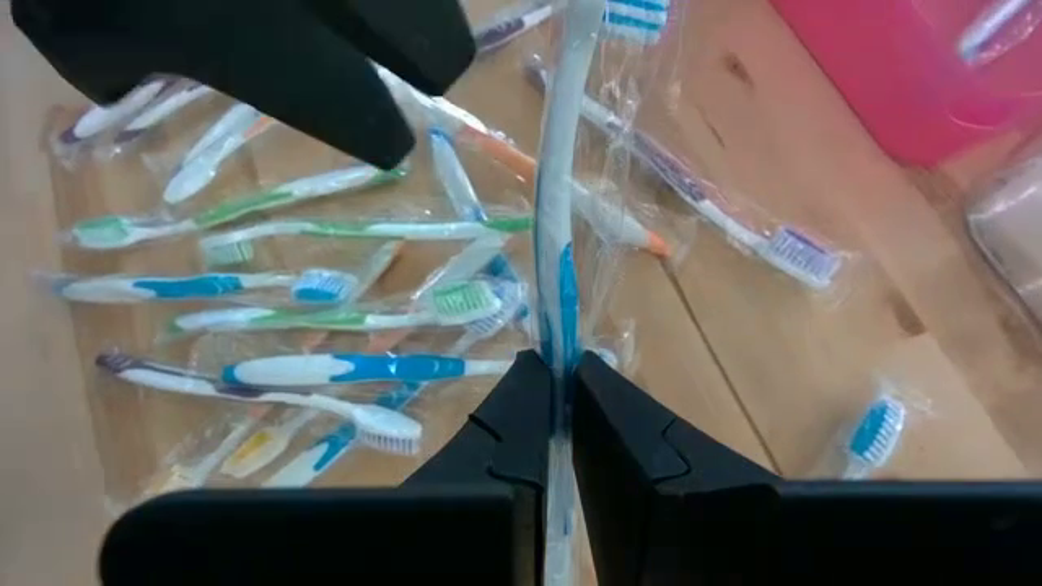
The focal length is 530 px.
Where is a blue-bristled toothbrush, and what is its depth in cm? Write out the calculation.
Location: (873, 441)
Opposite edges: (856, 430), (893, 451)
Apparent size = √((893 - 856)² + (451 - 430)²) = 43 px
Physical size ≈ 1.6 cm
Distance from the camera = focal length · physical size / apparent size = 530 · 1.6 / 43 = 19.7 cm
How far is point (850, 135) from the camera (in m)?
0.26
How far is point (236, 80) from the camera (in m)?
0.12
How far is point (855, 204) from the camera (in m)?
0.25
